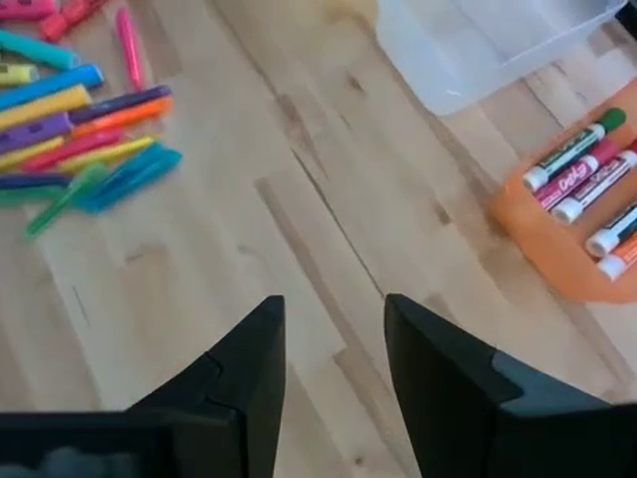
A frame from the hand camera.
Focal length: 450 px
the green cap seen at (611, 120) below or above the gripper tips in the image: Above.
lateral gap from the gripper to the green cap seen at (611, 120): 10.3 inches to the right.
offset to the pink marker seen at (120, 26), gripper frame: 7.0 inches to the left, then 3.9 inches up, then 14.1 inches forward.
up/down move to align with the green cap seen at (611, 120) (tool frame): 0.8 inches up.
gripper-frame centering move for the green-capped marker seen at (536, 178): 7.3 inches to the right, then 0.9 inches down.
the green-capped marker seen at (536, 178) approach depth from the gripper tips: 10.6 inches.
